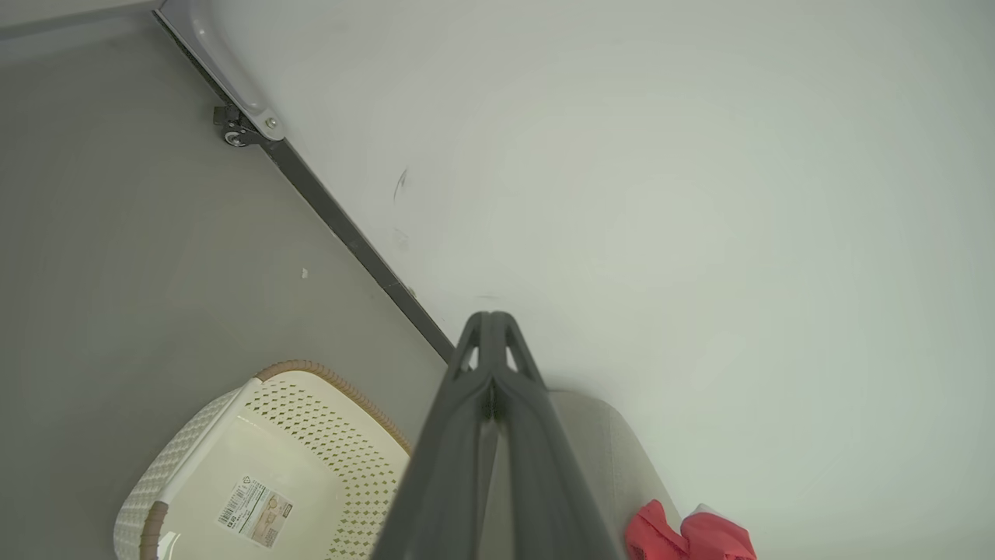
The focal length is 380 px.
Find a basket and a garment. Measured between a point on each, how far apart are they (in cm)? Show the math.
Basket: pixel (270, 479), depth ≈ 47.3 cm
Garment: pixel (713, 539), depth ≈ 52.9 cm
Difference across the image ≈ 61.5 cm
Depth difference = 52.9 − 47.3 = 5.6 cm
Total distance = √(difference across the image² + depth difference²) = √(61.5² + 5.6²) = 61.8 cm
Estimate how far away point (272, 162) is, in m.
0.608
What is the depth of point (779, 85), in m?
0.445
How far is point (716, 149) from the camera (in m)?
0.504
